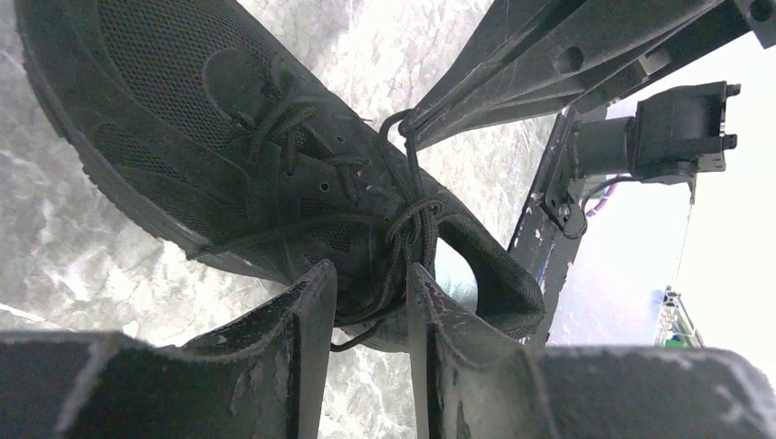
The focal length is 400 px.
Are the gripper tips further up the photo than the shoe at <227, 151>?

No.

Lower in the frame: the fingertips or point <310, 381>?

Point <310, 381>.

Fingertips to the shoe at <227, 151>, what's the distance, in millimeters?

73 millimeters.

